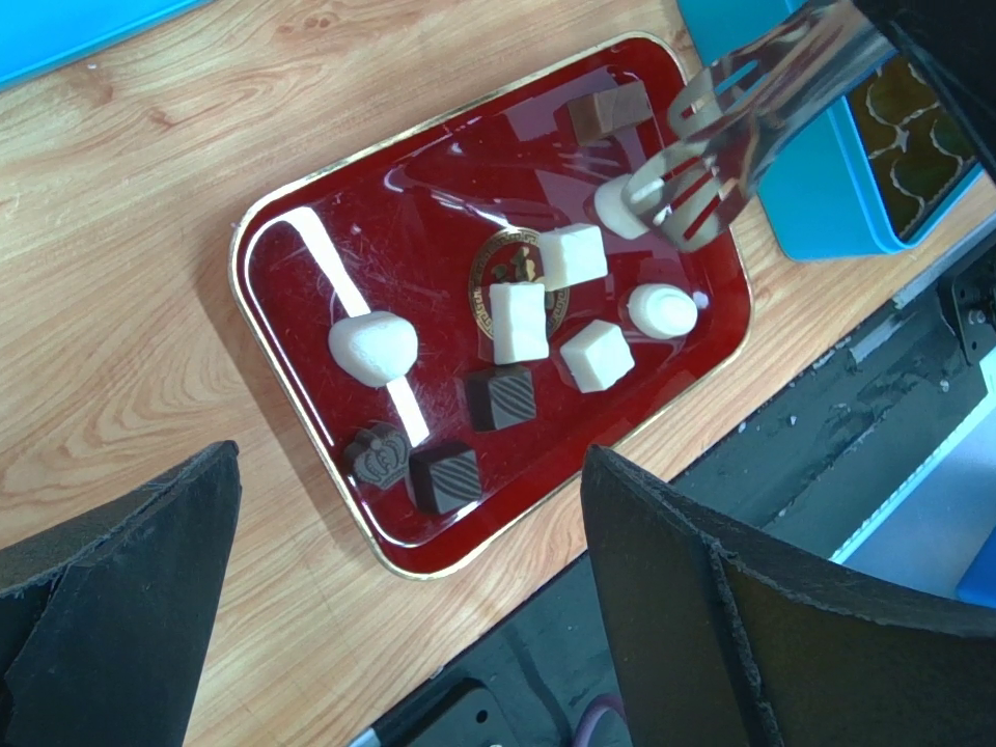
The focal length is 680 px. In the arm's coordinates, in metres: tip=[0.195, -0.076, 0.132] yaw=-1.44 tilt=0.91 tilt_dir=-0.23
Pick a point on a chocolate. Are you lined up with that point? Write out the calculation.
Chocolate: pixel (502, 403)
Spot straight below the gripper: (276, 414)
Error right in the image: about 0.093 m
Error up in the image: about 0.004 m
Image right, in the arm's axes = (cos(yaw), sin(yaw)) = (cos(-1.44), sin(-1.44)) = (0.130, -0.991)
Image up, in the arm's axes = (-sin(yaw), cos(yaw)) = (0.991, 0.130)
Move = error right * image right + error up * image up = 0.093 * (0.130, -0.991) + 0.004 * (0.991, 0.130) = (0.016, -0.092) m
Target = tip + move = (0.195, -0.076) + (0.016, -0.092) = (0.211, -0.168) m
Distance to move = sqrt(0.016^2 + (-0.092)^2) = 0.093 m
Lined up (within 0.02 m)? 0.093 >= 0.02, so no
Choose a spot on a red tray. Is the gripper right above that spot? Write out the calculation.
Red tray: pixel (387, 234)
Spot straight below the gripper: (276, 414)
Error right in the image: about 0.045 m
Error up in the image: about 0.073 m
Image right, in the arm's axes = (cos(yaw), sin(yaw)) = (cos(-1.44), sin(-1.44)) = (0.130, -0.991)
Image up, in the arm's axes = (-sin(yaw), cos(yaw)) = (0.991, 0.130)
Move = error right * image right + error up * image up = 0.045 * (0.130, -0.991) + 0.073 * (0.991, 0.130) = (0.078, -0.035) m
Target = tip + move = (0.195, -0.076) + (0.078, -0.035) = (0.273, -0.111) m
Distance to move = sqrt(0.078^2 + (-0.035)^2) = 0.085 m
Lined up (within 0.02 m)? 0.085 >= 0.02, so no
